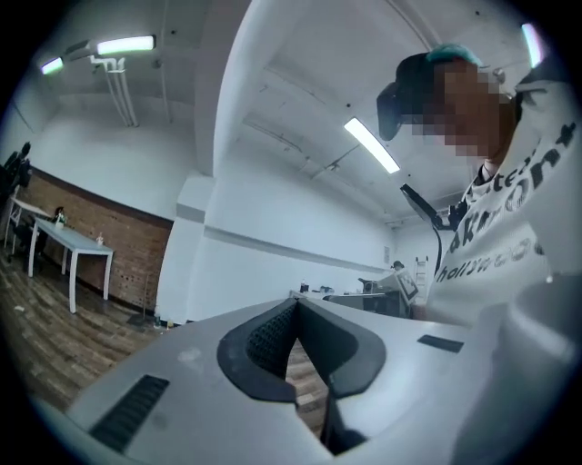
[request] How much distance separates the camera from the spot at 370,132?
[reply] 1.38 m.
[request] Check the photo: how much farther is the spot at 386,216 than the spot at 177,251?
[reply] 2.42 m.
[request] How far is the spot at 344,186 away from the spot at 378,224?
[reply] 2.03 m.
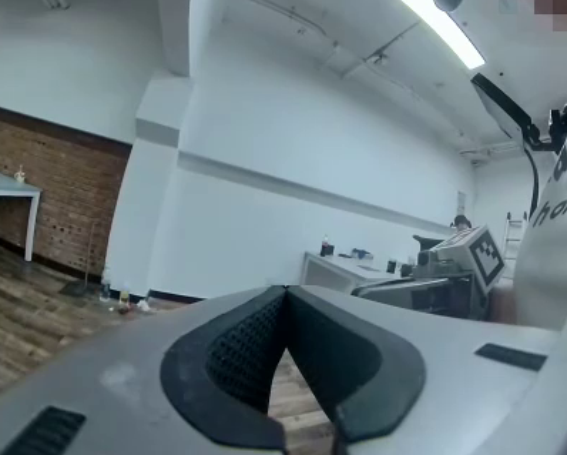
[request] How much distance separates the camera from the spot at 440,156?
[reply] 3.30 m.
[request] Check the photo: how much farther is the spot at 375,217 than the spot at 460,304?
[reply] 2.73 m.
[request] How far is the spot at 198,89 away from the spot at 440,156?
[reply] 4.08 m.
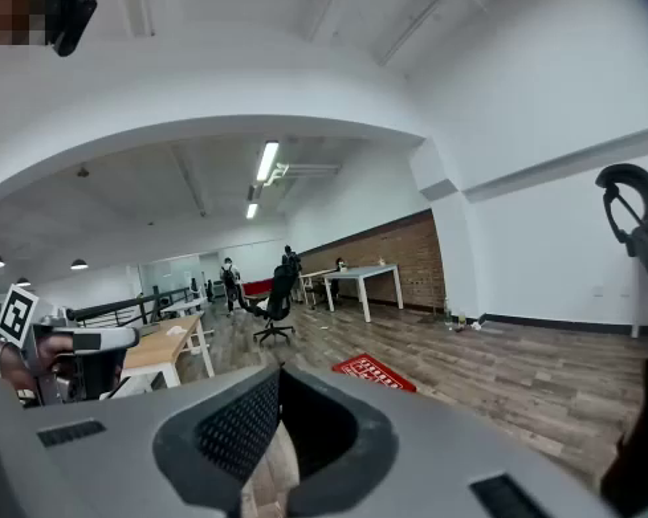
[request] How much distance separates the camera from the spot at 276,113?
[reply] 1.27 m.
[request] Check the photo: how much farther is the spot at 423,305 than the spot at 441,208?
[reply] 0.66 m.
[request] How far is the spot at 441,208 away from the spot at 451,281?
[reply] 0.86 m.
